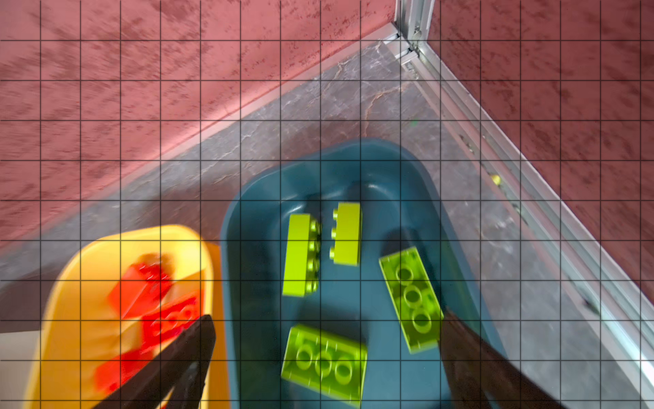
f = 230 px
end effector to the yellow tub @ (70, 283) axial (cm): 9.7
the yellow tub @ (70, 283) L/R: left
